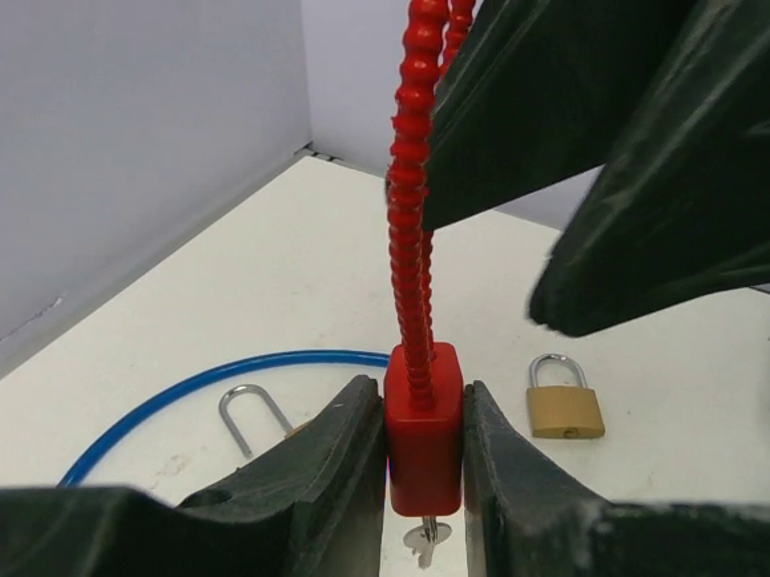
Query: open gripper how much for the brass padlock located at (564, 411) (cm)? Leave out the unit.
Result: 6.7
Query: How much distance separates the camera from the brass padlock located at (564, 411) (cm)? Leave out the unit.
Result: 53.6
